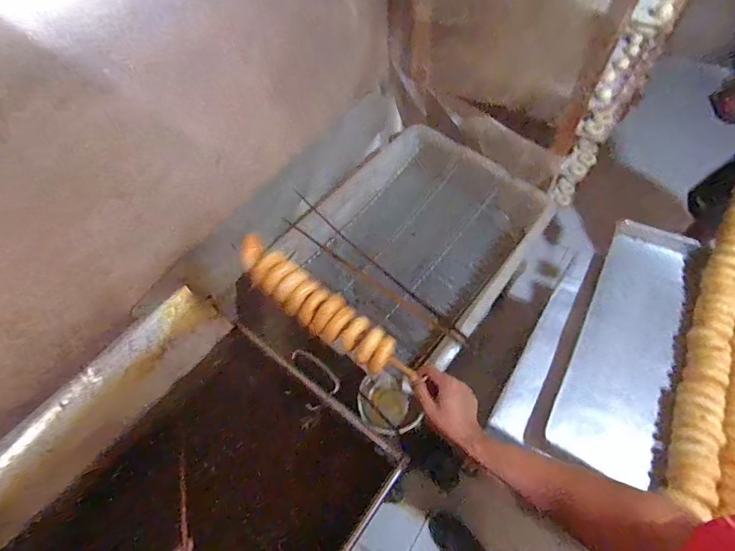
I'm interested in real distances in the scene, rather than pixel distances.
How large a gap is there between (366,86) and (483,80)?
33.0cm

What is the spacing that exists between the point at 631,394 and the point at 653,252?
1.323 feet

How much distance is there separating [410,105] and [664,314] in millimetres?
910

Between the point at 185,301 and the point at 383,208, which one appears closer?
the point at 185,301

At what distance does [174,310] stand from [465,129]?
38.12 inches

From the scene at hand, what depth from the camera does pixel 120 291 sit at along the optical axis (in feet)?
2.507

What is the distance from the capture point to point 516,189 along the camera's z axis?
1.061 meters

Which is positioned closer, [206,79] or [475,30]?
[206,79]

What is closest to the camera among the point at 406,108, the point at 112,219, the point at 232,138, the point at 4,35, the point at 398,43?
the point at 4,35

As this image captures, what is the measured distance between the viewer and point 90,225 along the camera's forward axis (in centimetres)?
66.7

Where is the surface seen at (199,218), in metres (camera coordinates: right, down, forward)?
(-0.358, -0.123, 0.834)

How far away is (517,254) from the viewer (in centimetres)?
105.5

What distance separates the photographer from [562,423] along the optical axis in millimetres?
815

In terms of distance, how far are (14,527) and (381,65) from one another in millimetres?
1329

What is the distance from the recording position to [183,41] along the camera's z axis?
669 mm

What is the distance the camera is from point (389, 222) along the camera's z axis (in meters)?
1.119

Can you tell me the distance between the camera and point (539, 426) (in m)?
0.816

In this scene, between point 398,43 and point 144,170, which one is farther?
point 398,43

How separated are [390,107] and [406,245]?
453 millimetres

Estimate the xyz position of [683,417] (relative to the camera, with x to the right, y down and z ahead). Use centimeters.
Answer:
(61.9, 27.8, 76.4)

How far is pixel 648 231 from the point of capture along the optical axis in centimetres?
105.8

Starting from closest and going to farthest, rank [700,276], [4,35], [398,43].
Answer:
[4,35], [700,276], [398,43]

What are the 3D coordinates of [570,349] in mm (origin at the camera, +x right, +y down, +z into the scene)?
(464, 168, 891)
